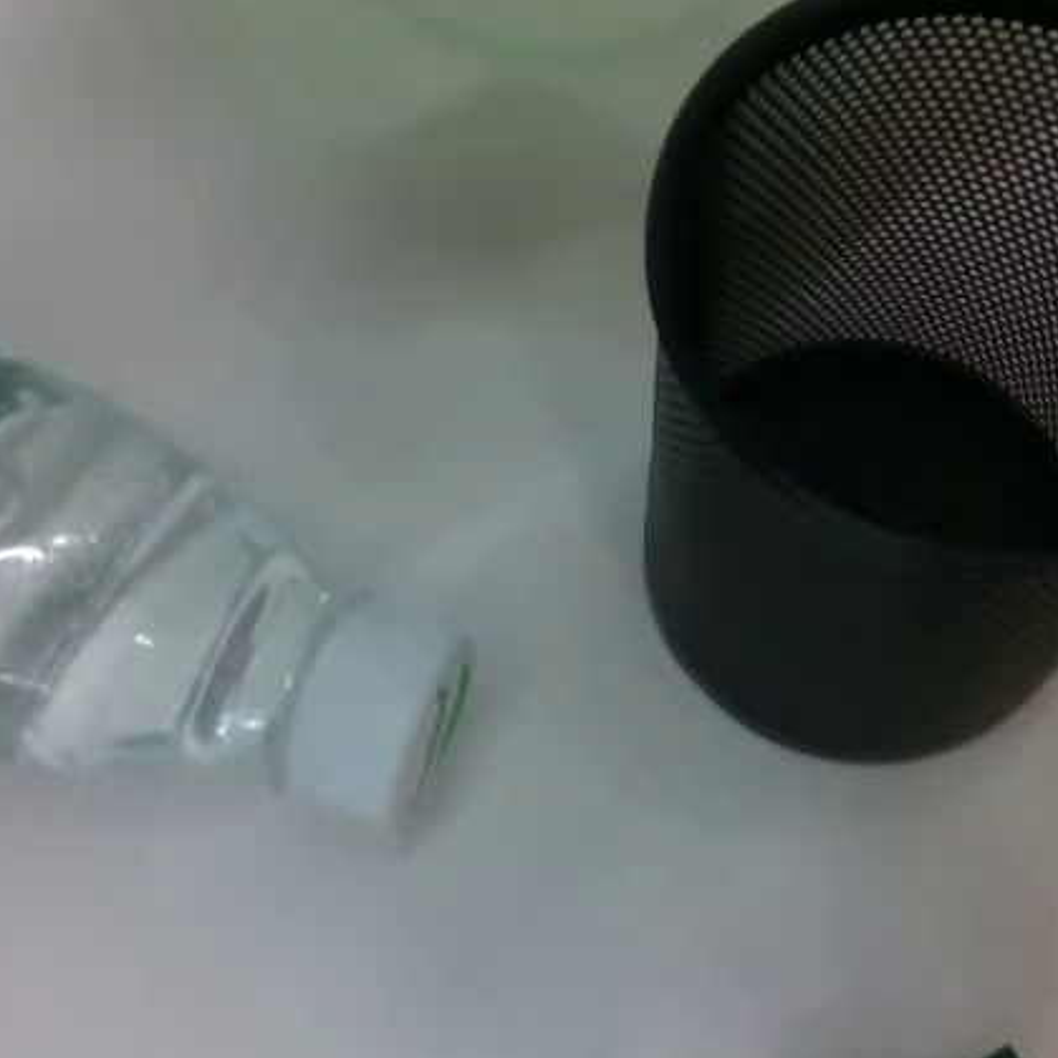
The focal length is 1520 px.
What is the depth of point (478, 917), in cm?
25.5
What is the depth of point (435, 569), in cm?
27.6
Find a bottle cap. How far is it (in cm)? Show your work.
Pixel: (382, 695)
Edges: (339, 812), (410, 615)
Span in the image = √((410 − 339)² + (812 − 615)²) = 209 px
True span ≈ 3.2 cm
Depth = focal length × true span ÷ span in the image = 1520 × 3.2 ÷ 209 = 23.3 cm
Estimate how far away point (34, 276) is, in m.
0.293
